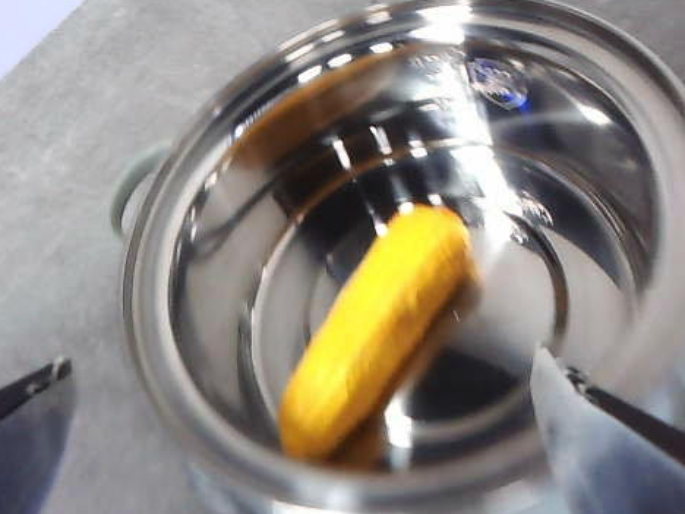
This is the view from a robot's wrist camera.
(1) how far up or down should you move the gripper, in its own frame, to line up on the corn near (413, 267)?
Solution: The gripper should go 4.1 centimeters down.
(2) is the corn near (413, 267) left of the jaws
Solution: no
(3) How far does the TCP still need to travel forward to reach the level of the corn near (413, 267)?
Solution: Still 15.5 centimeters.
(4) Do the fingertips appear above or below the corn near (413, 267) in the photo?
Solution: The fingertips appear below the corn near (413, 267) in the photo.
